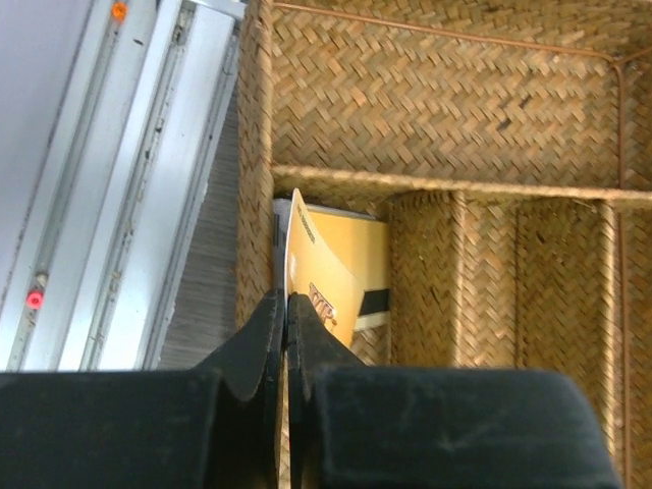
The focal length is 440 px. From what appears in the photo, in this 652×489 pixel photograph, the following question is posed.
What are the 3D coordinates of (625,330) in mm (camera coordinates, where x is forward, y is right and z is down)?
(295, 190, 55)

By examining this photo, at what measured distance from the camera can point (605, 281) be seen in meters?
0.22

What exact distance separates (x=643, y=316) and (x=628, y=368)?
35mm

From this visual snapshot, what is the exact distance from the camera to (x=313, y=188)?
192mm

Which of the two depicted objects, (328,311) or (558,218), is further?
(558,218)

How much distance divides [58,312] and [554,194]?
25.8cm

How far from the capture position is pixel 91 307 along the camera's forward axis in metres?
0.22

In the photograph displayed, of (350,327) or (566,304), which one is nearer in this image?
(350,327)

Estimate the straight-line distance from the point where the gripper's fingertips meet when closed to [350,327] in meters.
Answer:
0.07

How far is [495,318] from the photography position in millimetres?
270

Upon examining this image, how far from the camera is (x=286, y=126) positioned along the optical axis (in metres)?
0.23

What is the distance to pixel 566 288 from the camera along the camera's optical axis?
24.3 centimetres

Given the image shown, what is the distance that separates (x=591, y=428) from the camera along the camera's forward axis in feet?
0.11

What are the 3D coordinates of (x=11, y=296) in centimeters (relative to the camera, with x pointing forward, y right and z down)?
(22.5, -17.1, 2.9)

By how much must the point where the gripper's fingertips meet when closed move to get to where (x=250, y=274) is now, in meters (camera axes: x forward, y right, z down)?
(0.034, -0.017, -0.006)

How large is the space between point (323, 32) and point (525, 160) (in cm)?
14.4

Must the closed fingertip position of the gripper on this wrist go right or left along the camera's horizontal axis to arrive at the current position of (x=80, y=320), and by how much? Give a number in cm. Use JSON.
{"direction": "left", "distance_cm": 11.1}

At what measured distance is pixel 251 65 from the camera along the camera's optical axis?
0.604 ft

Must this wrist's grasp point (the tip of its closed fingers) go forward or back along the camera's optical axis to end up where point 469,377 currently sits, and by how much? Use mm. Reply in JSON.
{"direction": "back", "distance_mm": 114}

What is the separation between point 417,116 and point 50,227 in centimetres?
21.5

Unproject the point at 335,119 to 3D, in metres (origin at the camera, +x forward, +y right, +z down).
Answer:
(0.238, 0.005, -0.067)

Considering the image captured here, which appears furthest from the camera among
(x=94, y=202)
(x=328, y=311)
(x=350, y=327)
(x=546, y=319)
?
(x=546, y=319)

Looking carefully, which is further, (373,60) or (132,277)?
(373,60)

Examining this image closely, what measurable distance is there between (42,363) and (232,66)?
0.19m

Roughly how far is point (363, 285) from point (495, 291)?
0.318ft

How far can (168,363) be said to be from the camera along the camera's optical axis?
0.21m

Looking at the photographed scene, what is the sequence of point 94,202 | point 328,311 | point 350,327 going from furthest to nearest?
point 94,202, point 350,327, point 328,311
